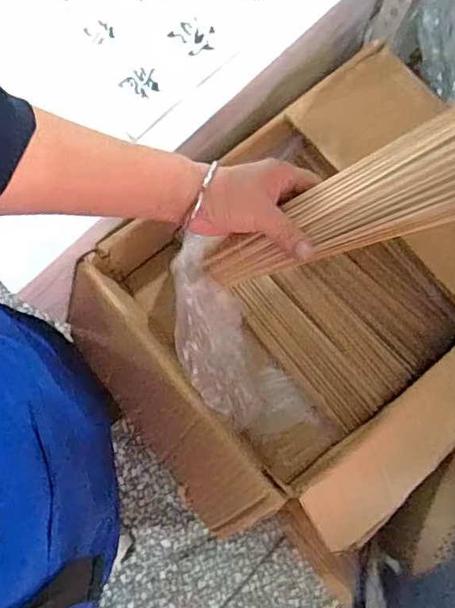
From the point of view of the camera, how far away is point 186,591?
3.744 ft

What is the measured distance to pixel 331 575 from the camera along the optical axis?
87.2 centimetres

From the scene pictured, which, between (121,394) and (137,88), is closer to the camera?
(137,88)

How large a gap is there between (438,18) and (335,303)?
1.295ft

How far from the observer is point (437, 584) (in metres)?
0.761

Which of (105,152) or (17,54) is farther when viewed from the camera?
(17,54)

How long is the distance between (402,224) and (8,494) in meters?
0.330

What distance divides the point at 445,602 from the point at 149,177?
680mm

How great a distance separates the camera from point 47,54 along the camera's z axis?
579mm

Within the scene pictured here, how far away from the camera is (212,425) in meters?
0.530

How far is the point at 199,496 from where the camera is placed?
591 mm

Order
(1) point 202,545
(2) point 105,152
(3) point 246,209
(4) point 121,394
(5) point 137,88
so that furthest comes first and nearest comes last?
(1) point 202,545
(4) point 121,394
(5) point 137,88
(3) point 246,209
(2) point 105,152

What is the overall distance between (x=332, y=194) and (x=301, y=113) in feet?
0.638

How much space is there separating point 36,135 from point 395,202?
263 millimetres

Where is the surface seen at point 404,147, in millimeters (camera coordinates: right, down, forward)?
(133, -118, 422)

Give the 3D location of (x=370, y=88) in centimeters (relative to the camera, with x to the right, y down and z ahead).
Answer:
(15.9, -24.2, 62.5)

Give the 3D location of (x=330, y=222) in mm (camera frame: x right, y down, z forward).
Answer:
(84, -66, 454)

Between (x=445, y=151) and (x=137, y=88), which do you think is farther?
(x=137, y=88)

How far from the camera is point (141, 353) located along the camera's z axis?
0.548 meters

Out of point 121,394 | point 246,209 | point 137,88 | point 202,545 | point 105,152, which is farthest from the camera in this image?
point 202,545

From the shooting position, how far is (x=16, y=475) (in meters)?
0.339

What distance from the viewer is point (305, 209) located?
1.514 feet

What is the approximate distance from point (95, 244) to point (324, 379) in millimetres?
289
